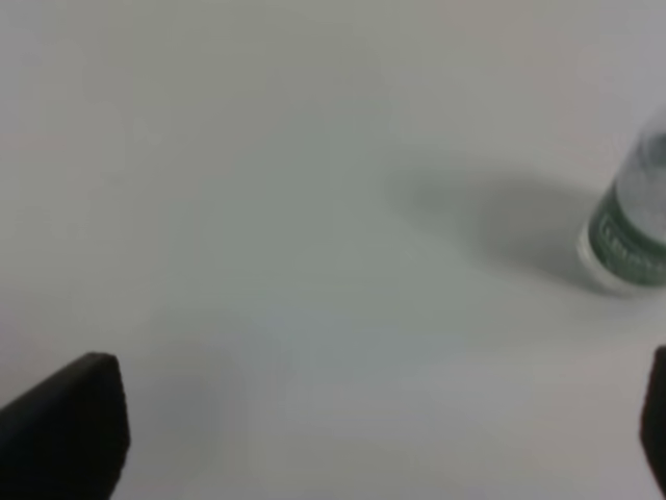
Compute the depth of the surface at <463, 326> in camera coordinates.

34.3 centimetres

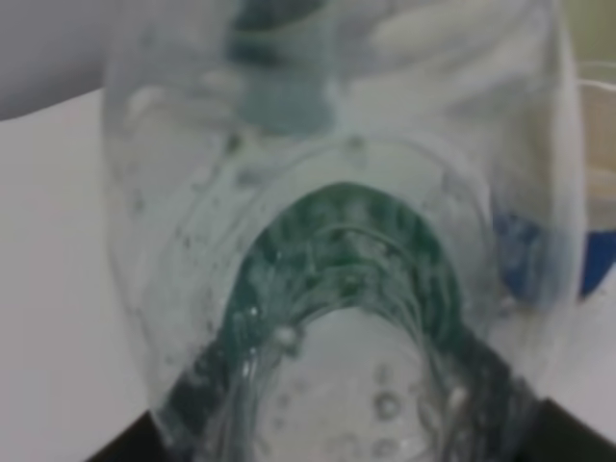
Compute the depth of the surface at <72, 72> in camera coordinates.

49.4 centimetres

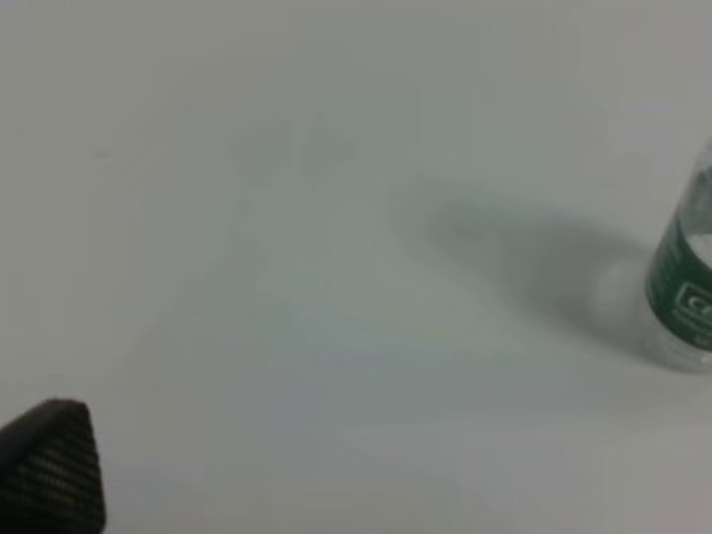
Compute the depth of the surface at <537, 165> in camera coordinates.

47.0 centimetres

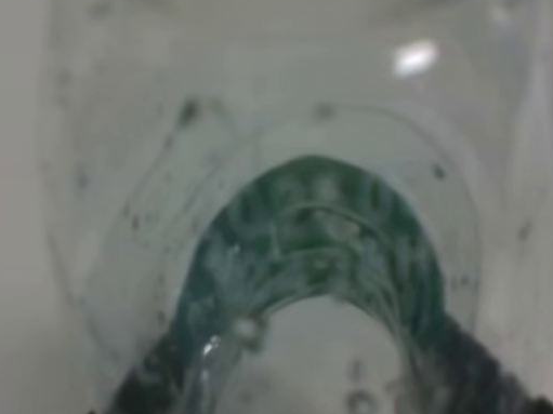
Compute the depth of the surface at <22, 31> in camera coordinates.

36.1 centimetres

